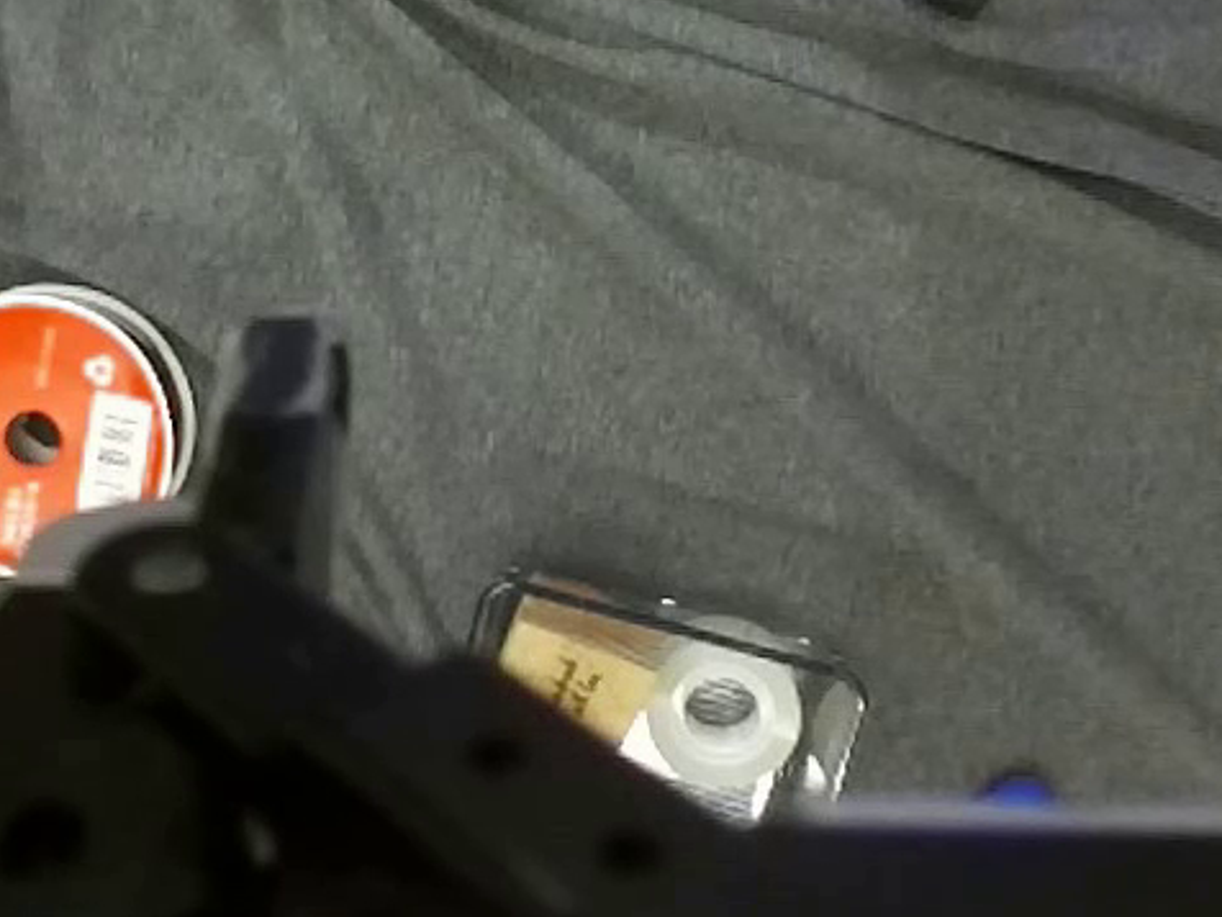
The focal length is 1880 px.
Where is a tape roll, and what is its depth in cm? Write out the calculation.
Pixel: (722, 707)
Edge pixels: (654, 695), (796, 742)
Apparent size = sqrt((796 - 654)**2 + (742 - 695)**2) = 150 px
Real size ~ 5.3 cm
Distance = focal length * real size / apparent size = 1880 * 5.3 / 150 = 66.4 cm
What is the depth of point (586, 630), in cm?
65.0
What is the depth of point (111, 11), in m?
0.65
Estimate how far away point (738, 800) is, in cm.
67.6
